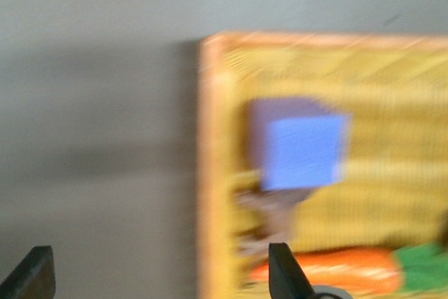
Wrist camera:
[request] hmm, the yellow basket at (412,91)... left of my hand or right?
[reply] Right, no doubt.
[request] How deep is the yellow basket at (412,91) relative to the fingertips, in the gripper's pointing direction?
[reply] Close to 0.195 m.
